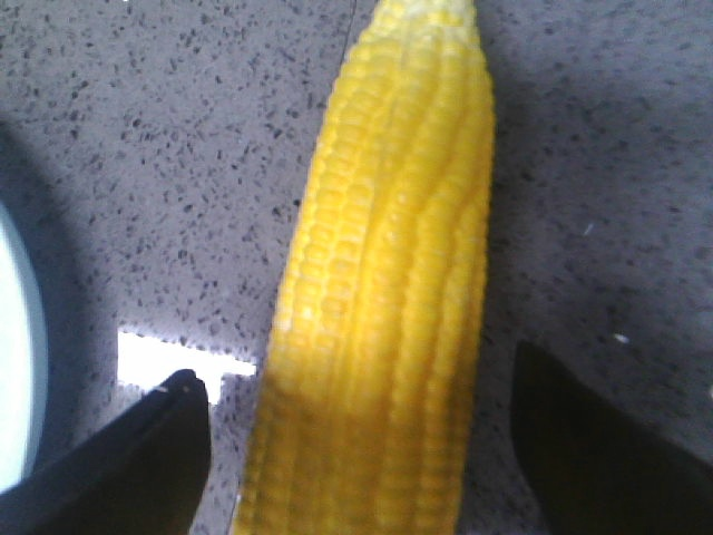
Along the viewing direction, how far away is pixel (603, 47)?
approx. 6.1 inches

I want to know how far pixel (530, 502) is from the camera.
approx. 5.8 inches

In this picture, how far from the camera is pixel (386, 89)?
approx. 4.6 inches

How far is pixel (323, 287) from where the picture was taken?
approx. 4.5 inches

